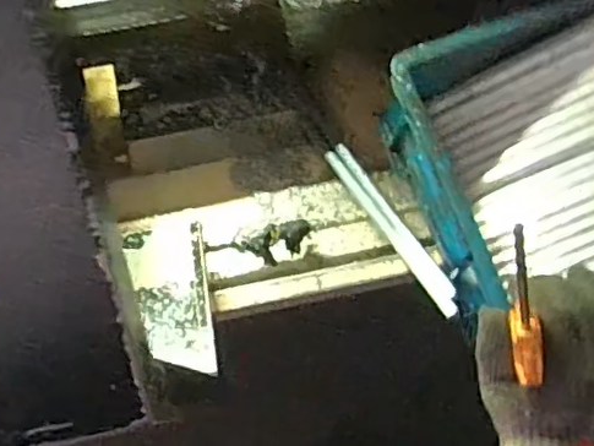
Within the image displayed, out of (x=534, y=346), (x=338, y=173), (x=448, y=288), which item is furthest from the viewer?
(x=338, y=173)

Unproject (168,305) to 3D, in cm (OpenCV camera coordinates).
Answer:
(-11.6, 7.4, 62.7)

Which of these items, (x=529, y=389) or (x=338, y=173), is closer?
(x=529, y=389)

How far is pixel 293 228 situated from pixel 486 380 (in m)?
0.26

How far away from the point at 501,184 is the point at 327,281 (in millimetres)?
185

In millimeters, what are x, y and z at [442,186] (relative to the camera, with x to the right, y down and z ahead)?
(116, -29, 555)

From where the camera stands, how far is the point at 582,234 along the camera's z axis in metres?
0.61

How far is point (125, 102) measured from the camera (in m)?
0.80

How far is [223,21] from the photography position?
2.138ft

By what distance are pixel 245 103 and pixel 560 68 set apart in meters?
0.34

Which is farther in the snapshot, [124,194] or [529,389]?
[124,194]

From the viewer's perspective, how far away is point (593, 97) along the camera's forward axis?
61.1cm

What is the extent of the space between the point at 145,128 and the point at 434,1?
1.145 feet

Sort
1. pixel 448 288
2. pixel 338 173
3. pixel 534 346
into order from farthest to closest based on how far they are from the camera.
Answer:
pixel 338 173 → pixel 448 288 → pixel 534 346

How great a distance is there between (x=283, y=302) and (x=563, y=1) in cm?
37.5

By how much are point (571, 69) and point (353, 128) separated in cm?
24.6

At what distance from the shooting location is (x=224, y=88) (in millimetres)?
788

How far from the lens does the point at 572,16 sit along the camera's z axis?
24.57 inches

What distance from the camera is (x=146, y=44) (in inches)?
30.10

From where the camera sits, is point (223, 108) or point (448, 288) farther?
point (223, 108)

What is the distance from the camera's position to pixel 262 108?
78.9 centimetres

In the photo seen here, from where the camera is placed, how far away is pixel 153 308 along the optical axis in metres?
0.62

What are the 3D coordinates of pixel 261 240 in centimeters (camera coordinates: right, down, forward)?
(-3.6, 1.8, 69.8)
